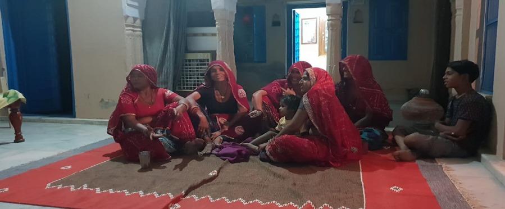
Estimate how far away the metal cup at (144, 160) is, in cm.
307.0
